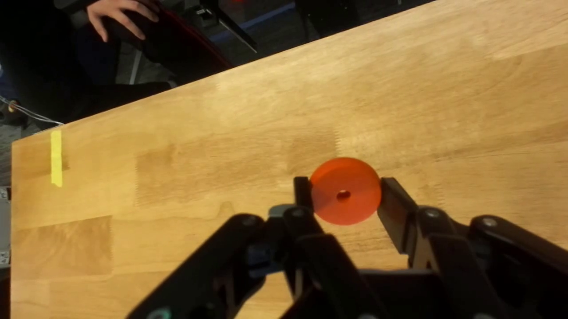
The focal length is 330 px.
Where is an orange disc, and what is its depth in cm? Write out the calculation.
Pixel: (346, 180)
Opposite edges: (343, 157), (349, 224)
Size in pixels = sqrt((349 - 343)^2 + (224 - 157)^2) = 67 px
Actual size ≈ 3.5 cm
Depth = focal length * actual size / size in pixels = 330 * 3.5 / 67 = 17.2 cm
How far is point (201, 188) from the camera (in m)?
0.384
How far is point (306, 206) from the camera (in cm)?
13.4
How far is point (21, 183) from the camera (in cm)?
53.1
